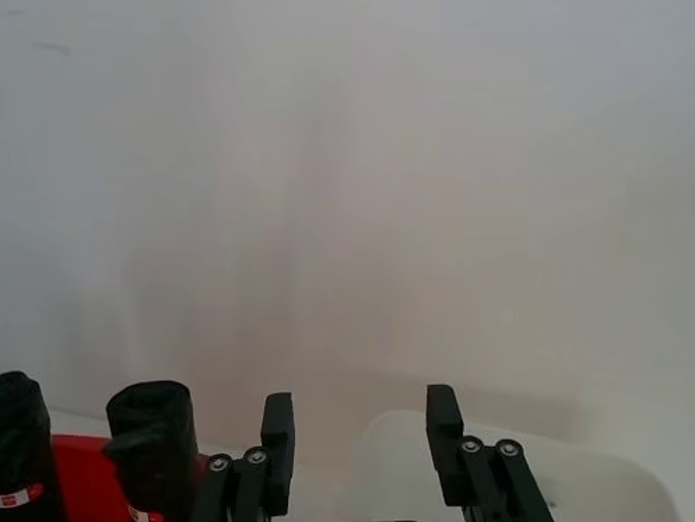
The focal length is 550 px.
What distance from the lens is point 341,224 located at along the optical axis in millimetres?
423

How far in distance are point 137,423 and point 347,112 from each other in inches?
9.55

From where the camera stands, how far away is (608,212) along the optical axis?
1.232 ft

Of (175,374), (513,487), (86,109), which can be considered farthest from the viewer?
(175,374)

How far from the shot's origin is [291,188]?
42.1cm

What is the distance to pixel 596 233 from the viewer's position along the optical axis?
38.3 cm

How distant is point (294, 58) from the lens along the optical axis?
1.258ft

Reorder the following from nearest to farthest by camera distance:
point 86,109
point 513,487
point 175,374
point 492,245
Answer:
1. point 513,487
2. point 492,245
3. point 86,109
4. point 175,374

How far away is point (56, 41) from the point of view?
16.44 inches

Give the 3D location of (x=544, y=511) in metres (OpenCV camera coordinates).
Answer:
(0.044, 0.056, 0.125)

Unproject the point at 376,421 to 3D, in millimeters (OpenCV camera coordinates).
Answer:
(21, 112, 388)

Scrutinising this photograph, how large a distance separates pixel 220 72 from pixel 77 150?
0.147m

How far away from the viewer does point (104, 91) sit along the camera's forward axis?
0.425 m

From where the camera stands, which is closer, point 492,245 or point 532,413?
point 492,245

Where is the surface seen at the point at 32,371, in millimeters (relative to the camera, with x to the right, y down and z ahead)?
(-316, 111, 554)

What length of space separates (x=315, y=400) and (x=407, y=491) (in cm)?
11.8

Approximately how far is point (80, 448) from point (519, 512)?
0.391 meters

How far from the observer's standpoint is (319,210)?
16.65 inches

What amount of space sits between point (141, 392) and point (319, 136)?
0.210m

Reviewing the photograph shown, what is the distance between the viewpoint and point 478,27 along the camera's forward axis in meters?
0.350

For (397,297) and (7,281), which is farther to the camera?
(7,281)

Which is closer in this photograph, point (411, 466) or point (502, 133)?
point (502, 133)

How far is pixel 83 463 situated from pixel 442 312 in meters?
0.300
